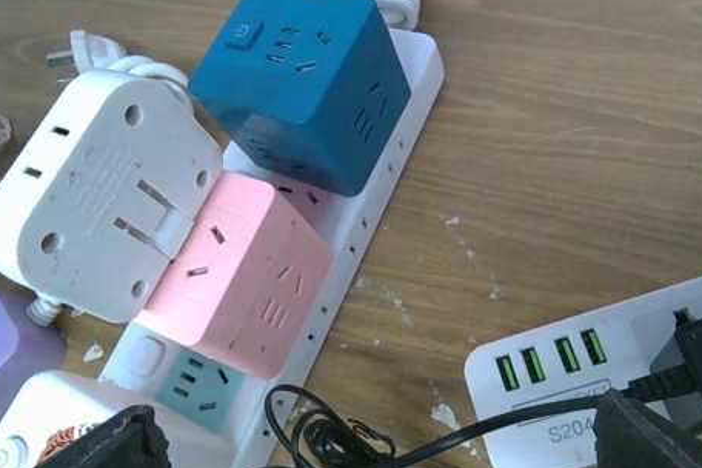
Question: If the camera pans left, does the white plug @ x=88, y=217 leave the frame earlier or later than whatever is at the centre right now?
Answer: later

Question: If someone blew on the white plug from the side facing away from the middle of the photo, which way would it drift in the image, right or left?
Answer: right

